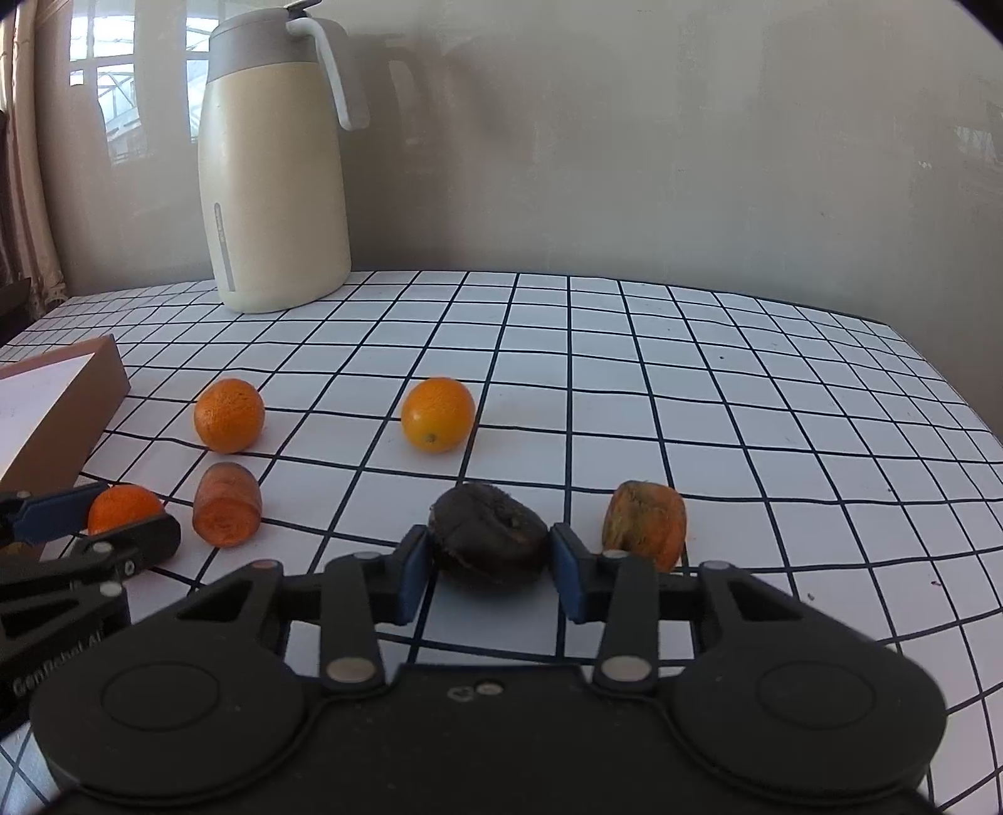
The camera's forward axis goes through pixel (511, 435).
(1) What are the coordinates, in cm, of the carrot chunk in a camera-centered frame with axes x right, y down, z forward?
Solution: (-10.4, 3.3, 16.1)
